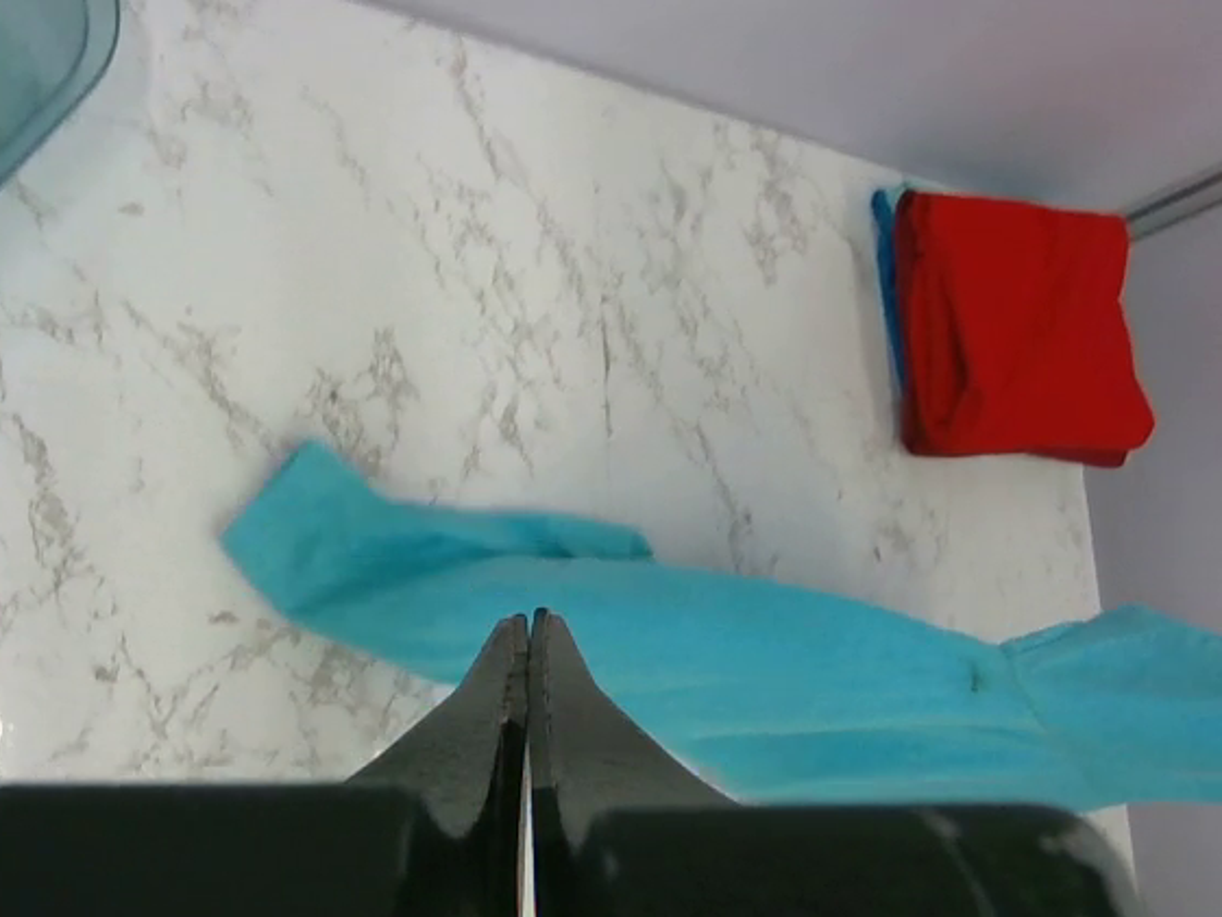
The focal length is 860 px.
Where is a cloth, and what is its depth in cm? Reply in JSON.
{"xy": [1016, 338], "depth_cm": 63.9}
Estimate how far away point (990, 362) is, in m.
0.62
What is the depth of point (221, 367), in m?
0.47
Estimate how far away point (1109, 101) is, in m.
0.66
